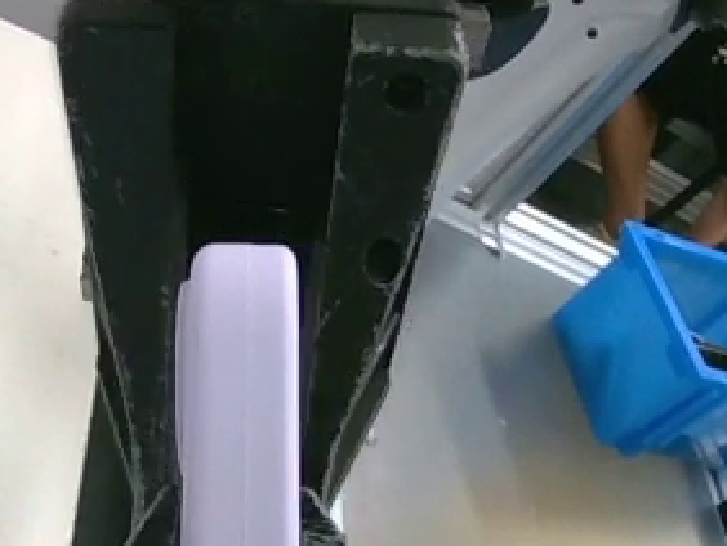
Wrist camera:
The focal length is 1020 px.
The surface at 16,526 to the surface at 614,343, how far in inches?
~20.5 inches
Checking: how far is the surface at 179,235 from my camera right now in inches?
It's roughly 7.9 inches from the lens.
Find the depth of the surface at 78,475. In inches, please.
20.7 inches or so.
